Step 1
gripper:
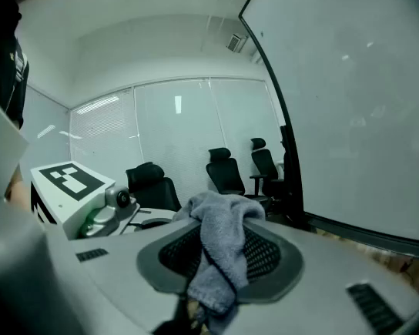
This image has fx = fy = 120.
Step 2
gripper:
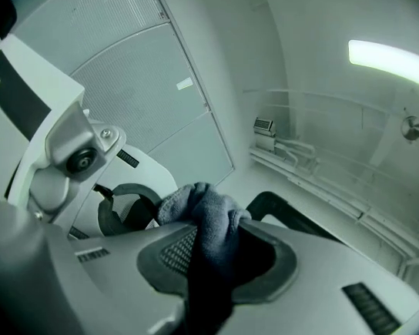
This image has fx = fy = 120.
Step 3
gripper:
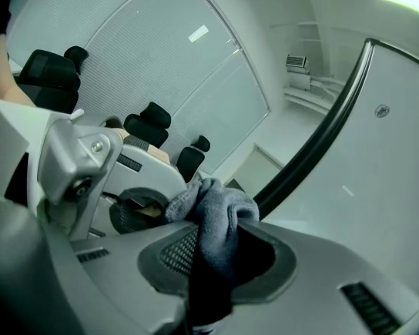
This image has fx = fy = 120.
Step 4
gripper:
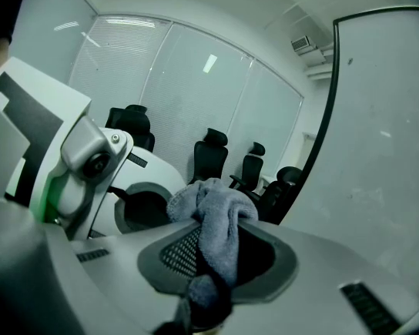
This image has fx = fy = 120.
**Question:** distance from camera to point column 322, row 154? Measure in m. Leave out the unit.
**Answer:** 0.19

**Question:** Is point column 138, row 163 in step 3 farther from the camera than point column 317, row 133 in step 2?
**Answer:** no

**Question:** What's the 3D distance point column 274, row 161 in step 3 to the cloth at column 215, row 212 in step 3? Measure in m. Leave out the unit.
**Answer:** 1.99

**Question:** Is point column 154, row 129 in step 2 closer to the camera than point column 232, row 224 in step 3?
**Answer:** no

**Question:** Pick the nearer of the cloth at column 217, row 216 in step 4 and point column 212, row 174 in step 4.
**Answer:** cloth at column 217, row 216 in step 4

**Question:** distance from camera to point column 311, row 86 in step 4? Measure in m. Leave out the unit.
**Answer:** 1.30

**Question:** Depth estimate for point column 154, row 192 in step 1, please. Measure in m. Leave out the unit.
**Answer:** 0.96

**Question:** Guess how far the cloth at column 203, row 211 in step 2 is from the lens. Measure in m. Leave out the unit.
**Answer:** 0.09

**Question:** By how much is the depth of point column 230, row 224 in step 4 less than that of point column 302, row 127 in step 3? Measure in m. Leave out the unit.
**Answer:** 1.38

